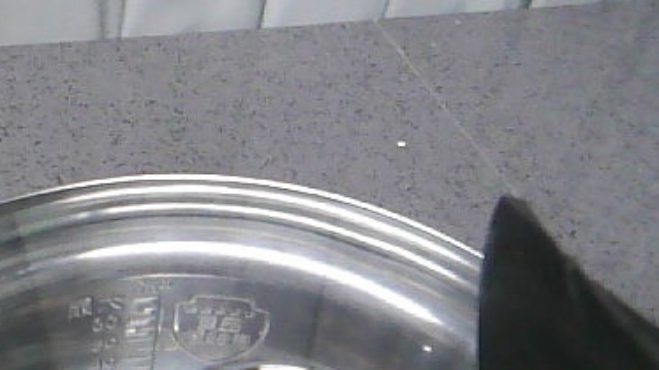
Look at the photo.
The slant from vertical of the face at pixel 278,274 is 21°.
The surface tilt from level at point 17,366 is 78°.
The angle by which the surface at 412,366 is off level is 74°.
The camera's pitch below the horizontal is 41°.
